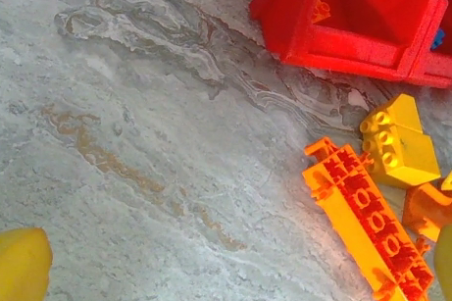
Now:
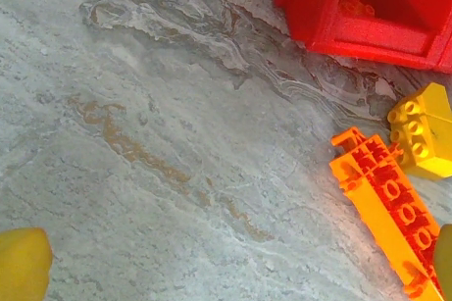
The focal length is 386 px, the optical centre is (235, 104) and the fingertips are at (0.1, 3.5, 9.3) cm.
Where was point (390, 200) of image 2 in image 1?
[361, 208]
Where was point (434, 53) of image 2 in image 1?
[404, 65]
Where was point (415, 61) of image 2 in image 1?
[386, 73]
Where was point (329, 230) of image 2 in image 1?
[302, 239]
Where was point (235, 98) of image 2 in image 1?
[210, 109]
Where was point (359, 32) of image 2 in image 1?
[332, 45]
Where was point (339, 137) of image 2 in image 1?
[312, 147]
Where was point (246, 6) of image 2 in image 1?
[222, 17]
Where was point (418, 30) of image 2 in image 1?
[389, 43]
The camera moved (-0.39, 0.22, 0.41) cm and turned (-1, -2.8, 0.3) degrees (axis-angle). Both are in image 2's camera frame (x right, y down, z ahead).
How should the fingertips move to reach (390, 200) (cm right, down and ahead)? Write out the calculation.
Match in image 1: (361, 208)
Lens distortion: small
With the camera's turn undone = (361, 208) rotated by (1, 2.8, -0.3) degrees = (382, 202)
Disparity in x = 382 − 390 = -8 px, too small to triangulate
Depth by eye ≈ 22.5 cm
Right of the camera ≈ 9.2 cm
Down from the camera ≈ 5.6 cm
Offset = (right, down, depth) − fingertips = (9.2, 5.6, 22.5) − (0.1, 3.5, 9.3) = (9.1, 2.1, 13.2) cm
Would closing now pinch that exact spot? no
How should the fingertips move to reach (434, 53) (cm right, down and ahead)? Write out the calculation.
Match in image 1: (404, 65)
Lens distortion: small
With the camera's turn undone = (404, 65) rotated by (1, 2.8, -0.3) degrees = (427, 56)
Disparity in x = 427 − 434 = -7 px, too small to triangulate
Depth by eye ≈ 28.5 cm
Right of the camera ≈ 14.9 cm
Down from the camera ≈ -3.8 cm
Offset = (right, down, depth) − fingertips = (14.9, -3.8, 28.5) − (0.1, 3.5, 9.3) = (14.8, -7.3, 19.2) cm
Would closing now pinch that exact spot? no
